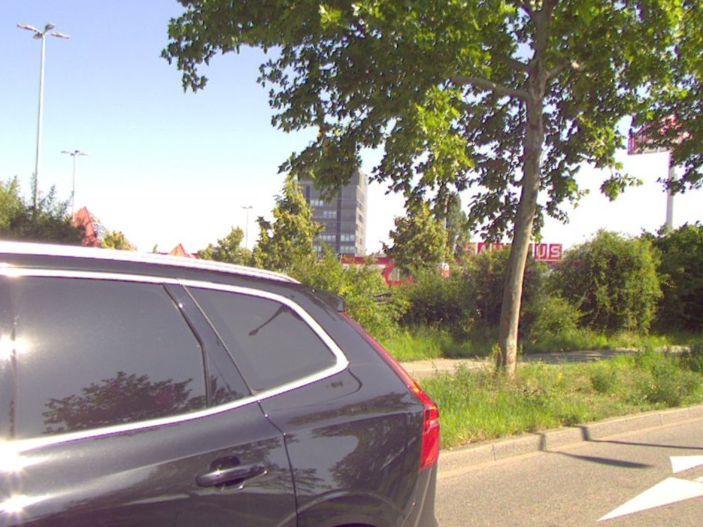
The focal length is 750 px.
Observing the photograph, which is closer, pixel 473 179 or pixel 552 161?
pixel 552 161

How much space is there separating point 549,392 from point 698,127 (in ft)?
43.6

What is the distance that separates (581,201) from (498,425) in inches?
257

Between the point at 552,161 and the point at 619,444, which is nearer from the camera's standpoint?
the point at 619,444

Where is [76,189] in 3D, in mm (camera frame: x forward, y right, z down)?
(15150, -5800, -1515)

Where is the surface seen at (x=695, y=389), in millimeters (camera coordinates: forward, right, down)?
(11874, 4980, 1818)

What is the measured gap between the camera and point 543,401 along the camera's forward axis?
9.42 metres

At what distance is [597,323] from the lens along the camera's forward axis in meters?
30.5

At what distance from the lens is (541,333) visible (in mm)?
26471

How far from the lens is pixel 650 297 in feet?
96.7

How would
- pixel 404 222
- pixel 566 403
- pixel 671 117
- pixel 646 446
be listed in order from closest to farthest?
pixel 646 446 → pixel 566 403 → pixel 671 117 → pixel 404 222

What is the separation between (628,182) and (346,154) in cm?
502

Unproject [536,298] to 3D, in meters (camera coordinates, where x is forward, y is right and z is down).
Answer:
(27.97, 6.43, 1.26)

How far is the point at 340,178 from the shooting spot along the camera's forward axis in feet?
46.1

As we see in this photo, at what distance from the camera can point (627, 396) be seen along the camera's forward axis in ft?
37.2

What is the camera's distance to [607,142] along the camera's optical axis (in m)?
12.3

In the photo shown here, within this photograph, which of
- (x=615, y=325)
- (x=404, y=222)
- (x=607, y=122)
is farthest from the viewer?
(x=404, y=222)

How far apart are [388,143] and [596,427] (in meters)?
4.05

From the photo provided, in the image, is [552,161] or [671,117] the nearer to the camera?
[552,161]

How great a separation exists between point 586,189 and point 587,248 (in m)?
16.7

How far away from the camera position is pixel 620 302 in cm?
2955

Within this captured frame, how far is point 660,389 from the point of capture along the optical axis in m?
11.7

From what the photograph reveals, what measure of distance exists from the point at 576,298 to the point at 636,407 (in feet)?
65.7
